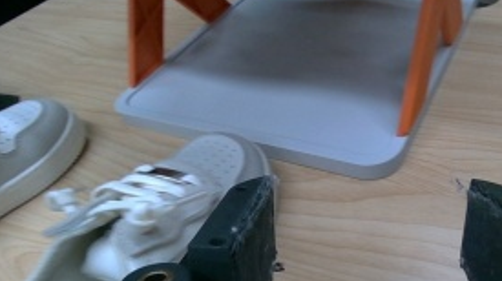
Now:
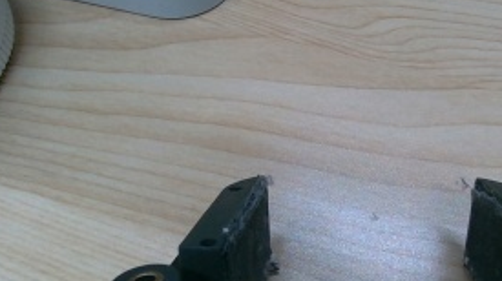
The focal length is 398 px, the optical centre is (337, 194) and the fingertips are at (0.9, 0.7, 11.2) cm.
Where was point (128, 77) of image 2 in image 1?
[347, 222]
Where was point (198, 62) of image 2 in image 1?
[390, 212]
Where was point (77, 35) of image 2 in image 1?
[310, 191]
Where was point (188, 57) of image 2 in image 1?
[383, 208]
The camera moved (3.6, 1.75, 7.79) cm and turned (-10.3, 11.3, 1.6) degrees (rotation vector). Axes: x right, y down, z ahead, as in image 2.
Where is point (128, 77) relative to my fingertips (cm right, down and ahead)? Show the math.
In image 1: (347, 222)
Lens distortion: small
Corrected for the turn = (347, 222) rotated by (10.3, -11.3, -1.6) degrees = (267, 151)
Disparity in x = 267 − 128 = 139 px
Pixels from centre = 267 − 337 = -70 px
Depth = (focal length × move right − pixels from centre × move ahead) ÷ disparity = (398 × 3.6 − (-70) × 7.79) ÷ 139 = (1432.8 − (-545.3)) ÷ 139 = 1978.1 ÷ 139 = 14.2 cm
Right of the camera = (x − centre x) × depth ÷ focal length = (128 − 337) × 14.2 ÷ 398 = -7.5 cm
Down from the camera = (y − centre y) × depth ÷ focal length = (77 − 194) × 14.2 ÷ 398 = -4.2 cm
Offset = (right, down, depth) − fingertips = (-7.5, -4.2, 14.2) − (0.9, 0.7, 11.2) = (-8.4, -4.9, 3.0) cm
Would closing now pinch that exact spot? no
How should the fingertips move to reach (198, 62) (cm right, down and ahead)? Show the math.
In image 1: (390, 212)
Lens distortion: small
Corrected for the turn = (390, 212) rotated by (10.3, -11.3, -1.6) degrees = (311, 140)
Disparity in x = 311 − 198 = 113 px
Pixels from centre = 311 − 337 = -26 px
Depth = (focal length × move right − pixels from centre × move ahead) ÷ disparity = (398 × 3.6 − (-26) × 7.79) ÷ 113 = (1432.8 − (-202.54)) ÷ 113 = 1635.34 ÷ 113 = 14.5 cm
Right of the camera = (x − centre x) × depth ÷ focal length = (198 − 337) × 14.5 ÷ 398 = -5.1 cm
Down from the camera = (y − centre y) × depth ÷ focal length = (62 − 194) × 14.5 ÷ 398 = -4.8 cm
Offset = (right, down, depth) − fingertips = (-5.1, -4.8, 14.5) − (0.9, 0.7, 11.2) = (-6.0, -5.5, 3.3) cm
Would closing now pinch that exact spot? no
